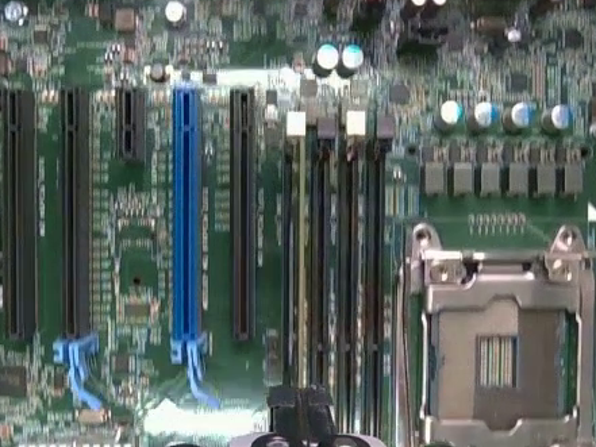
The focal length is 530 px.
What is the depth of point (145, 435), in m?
0.198
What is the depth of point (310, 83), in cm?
19.7
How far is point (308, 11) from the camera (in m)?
0.197
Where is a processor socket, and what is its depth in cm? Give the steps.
Location: (508, 315)
Endpoints: (423, 357), (594, 353)
Apparent size = sqrt((594 - 423)^2 + (357 - 353)^2) = 171 px
Real size ≈ 6.6 cm
Depth = focal length * real size / apparent size = 530 * 6.6 / 171 = 20.5 cm
